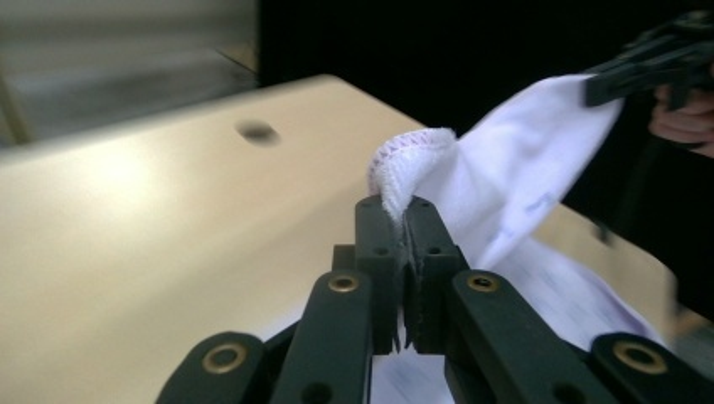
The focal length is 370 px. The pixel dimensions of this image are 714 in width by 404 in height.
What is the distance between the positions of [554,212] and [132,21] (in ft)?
4.87

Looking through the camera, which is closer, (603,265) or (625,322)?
(625,322)

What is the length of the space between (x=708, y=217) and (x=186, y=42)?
184.4cm

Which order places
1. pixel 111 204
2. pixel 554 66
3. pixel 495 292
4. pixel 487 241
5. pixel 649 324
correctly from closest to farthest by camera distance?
pixel 495 292
pixel 487 241
pixel 111 204
pixel 649 324
pixel 554 66

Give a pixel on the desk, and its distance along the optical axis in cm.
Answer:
[152,219], 33.9 cm

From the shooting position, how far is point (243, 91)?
1.85 meters

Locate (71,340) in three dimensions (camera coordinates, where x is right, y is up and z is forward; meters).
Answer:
(-0.194, -0.095, 0.247)

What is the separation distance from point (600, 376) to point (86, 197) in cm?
40.8

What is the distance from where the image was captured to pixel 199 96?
1715mm

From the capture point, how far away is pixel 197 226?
0.35 m

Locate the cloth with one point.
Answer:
(506,180)

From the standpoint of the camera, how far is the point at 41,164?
359 mm

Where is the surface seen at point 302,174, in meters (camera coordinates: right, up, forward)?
(-0.064, 0.033, 0.443)

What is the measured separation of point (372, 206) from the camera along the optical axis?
0.11 meters

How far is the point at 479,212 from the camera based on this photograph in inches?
7.78

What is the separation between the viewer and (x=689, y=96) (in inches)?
11.31

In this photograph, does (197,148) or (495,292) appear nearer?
(495,292)

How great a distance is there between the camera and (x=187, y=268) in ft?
1.01

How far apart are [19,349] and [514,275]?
0.42 m
